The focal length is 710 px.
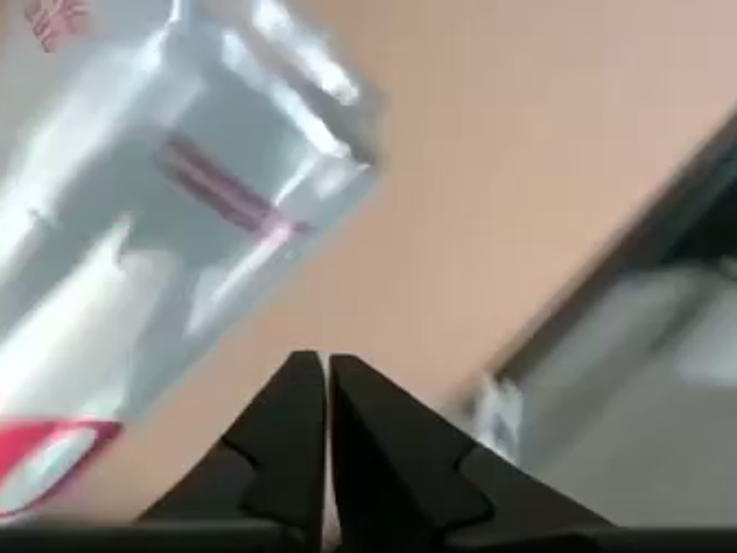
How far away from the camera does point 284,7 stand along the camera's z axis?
0.625 ft

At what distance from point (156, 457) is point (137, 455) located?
0.034ft

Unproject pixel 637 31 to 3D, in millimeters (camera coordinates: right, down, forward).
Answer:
(95, -88, 268)

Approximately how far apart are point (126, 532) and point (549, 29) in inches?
9.50

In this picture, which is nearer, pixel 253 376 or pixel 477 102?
pixel 477 102

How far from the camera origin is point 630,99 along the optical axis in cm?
29.2

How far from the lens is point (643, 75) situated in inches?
11.25

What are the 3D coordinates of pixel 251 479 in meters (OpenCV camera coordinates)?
(-0.011, 0.019, 0.066)

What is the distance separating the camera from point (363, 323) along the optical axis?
0.986ft

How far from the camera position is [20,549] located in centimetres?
3.3

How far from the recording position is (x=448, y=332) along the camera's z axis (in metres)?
0.336

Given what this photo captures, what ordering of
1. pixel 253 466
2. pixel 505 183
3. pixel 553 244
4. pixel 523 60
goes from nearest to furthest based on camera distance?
pixel 253 466, pixel 523 60, pixel 505 183, pixel 553 244

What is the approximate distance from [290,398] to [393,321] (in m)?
0.223

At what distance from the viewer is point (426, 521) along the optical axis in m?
0.062

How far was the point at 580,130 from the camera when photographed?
289 mm

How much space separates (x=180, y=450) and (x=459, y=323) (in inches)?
5.42
